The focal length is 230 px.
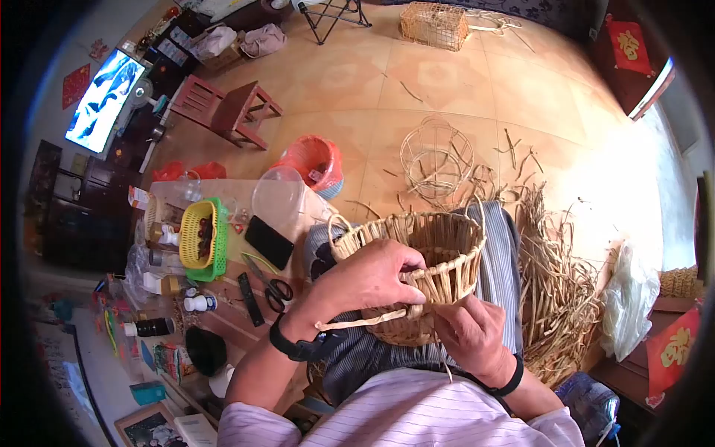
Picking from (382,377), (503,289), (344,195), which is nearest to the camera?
(382,377)

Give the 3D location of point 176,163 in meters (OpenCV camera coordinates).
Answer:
(-1.572, -0.551, 1.389)

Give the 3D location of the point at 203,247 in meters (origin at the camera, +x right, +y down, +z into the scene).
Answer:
(-0.501, 0.059, 0.592)

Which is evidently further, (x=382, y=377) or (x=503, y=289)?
(x=503, y=289)

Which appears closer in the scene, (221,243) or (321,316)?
(321,316)

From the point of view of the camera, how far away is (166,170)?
54.05 inches

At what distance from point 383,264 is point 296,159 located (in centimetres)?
76.7

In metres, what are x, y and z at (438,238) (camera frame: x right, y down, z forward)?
(0.170, 0.022, 0.495)

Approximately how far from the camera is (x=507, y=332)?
0.338m

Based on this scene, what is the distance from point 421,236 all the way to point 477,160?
59.1 centimetres

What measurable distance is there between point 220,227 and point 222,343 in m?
0.366

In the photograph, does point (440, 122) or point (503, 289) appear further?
point (440, 122)

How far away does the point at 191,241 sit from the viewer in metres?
0.594

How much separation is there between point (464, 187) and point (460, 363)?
0.754 meters

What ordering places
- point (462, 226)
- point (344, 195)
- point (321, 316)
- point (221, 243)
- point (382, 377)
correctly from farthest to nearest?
point (344, 195), point (221, 243), point (462, 226), point (382, 377), point (321, 316)

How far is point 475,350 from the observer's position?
0.709 ft

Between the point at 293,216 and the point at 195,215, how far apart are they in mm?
383

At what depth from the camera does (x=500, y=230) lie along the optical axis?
38.3 cm

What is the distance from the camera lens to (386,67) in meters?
1.062

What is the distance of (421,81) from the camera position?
1.004 m

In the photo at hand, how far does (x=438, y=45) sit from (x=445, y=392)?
5.071ft

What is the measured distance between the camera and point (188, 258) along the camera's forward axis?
56.3cm

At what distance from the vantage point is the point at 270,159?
113.5 centimetres
